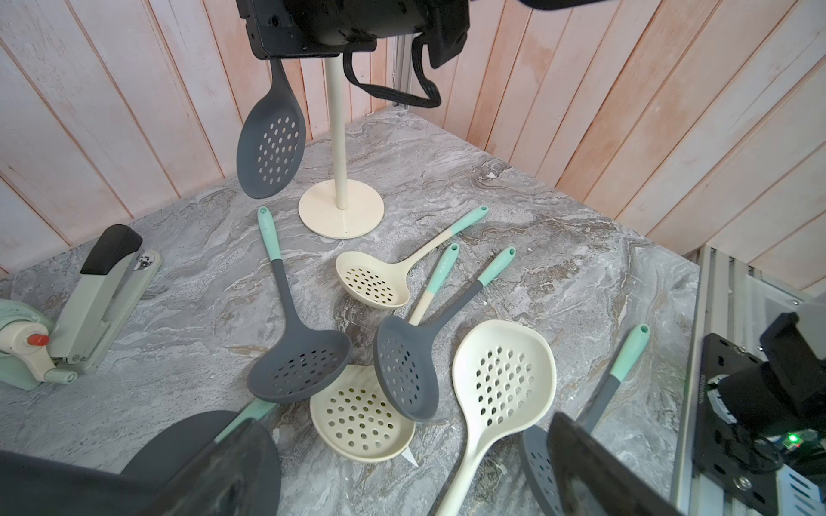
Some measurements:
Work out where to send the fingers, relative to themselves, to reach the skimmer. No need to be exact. The skimmer is 5 inches left, 2 inches up and 9 inches forward.
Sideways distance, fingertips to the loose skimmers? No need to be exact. 4 inches right or so.
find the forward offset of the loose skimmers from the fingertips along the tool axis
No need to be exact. 8 inches from the fingertips.
